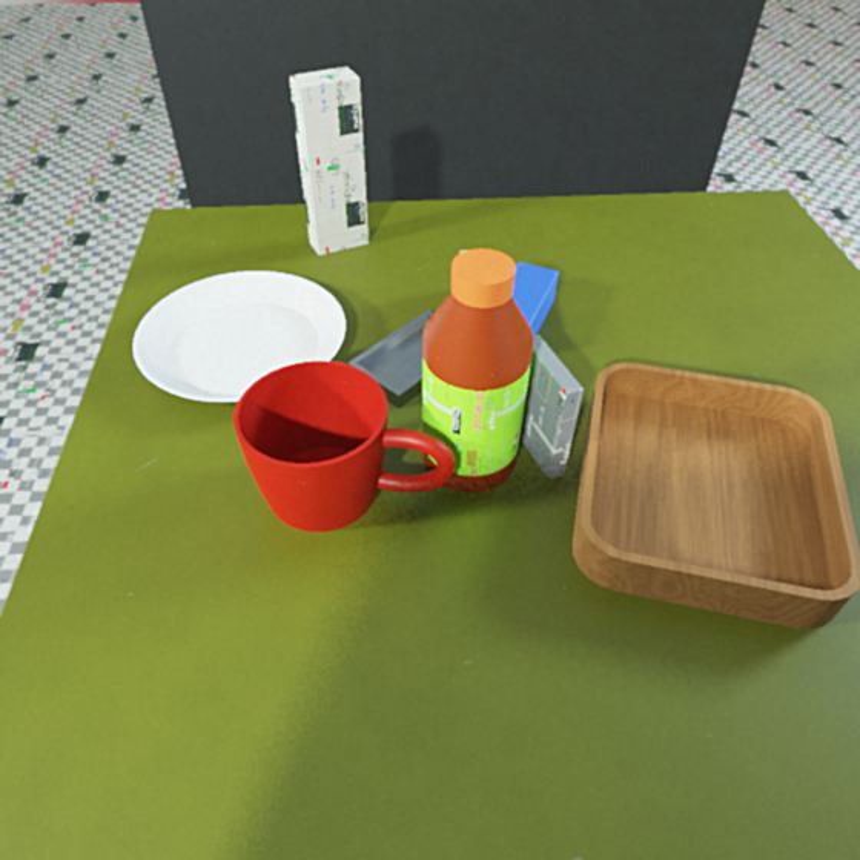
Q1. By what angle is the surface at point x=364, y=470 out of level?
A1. roughly 85°

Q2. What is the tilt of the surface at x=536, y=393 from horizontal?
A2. roughly 90°

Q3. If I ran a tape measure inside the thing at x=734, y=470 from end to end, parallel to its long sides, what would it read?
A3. roughly 14.2 cm

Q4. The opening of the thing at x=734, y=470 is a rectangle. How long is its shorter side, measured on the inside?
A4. roughly 12.7 cm

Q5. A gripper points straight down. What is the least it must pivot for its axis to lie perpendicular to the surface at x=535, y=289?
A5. roughly 0°

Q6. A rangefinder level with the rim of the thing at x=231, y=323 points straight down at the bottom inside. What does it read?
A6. roughly 1.4 cm

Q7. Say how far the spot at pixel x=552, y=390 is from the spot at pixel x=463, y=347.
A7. roughly 6.6 cm

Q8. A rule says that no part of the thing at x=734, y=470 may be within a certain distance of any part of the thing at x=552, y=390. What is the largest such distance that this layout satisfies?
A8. roughly 1.0 cm

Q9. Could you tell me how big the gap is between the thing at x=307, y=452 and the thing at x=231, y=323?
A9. roughly 3.6 cm

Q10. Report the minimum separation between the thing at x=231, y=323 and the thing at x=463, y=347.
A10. roughly 8.4 cm

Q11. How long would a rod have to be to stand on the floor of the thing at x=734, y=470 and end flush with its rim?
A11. roughly 2.3 cm

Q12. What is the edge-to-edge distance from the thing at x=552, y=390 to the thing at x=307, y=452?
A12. roughly 6.0 cm

